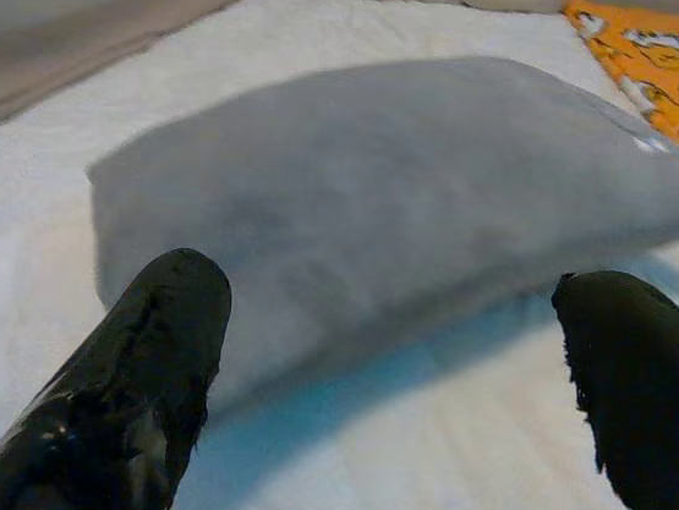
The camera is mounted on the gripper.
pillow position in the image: (393, 208)
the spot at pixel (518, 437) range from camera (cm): 29.9
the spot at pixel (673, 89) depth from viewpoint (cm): 72.0
